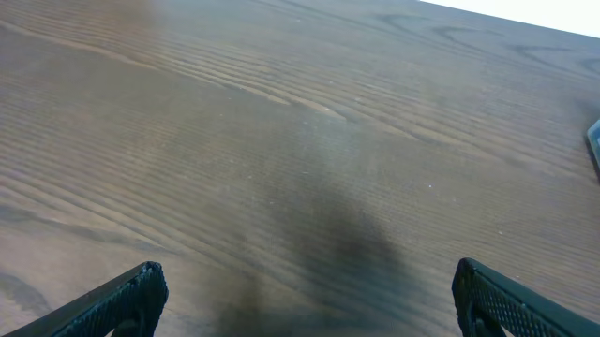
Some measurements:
<question>Estimate depth: pixel (x=87, y=233).
A: 22.0 cm
B: 43.3 cm</question>
<answer>A: 22.0 cm</answer>
<question>Compare the depth of pixel (x=563, y=236) and pixel (x=555, y=167). Which is farther?
A: pixel (x=555, y=167)
B: pixel (x=563, y=236)</question>
<answer>A: pixel (x=555, y=167)</answer>
<question>How far away does pixel (x=411, y=177) sit from the point where this was shot?
A: 5.3 cm
B: 15.9 cm
C: 9.2 cm
D: 27.5 cm</question>
<answer>D: 27.5 cm</answer>
